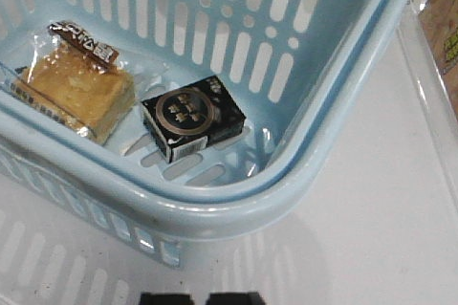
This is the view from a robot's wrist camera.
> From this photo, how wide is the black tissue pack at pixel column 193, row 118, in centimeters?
7.8
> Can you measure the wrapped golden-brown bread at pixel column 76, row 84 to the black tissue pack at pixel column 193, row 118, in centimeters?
9.9
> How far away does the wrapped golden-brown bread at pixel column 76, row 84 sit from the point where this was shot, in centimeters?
37.6
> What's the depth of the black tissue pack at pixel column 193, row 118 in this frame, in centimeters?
39.7
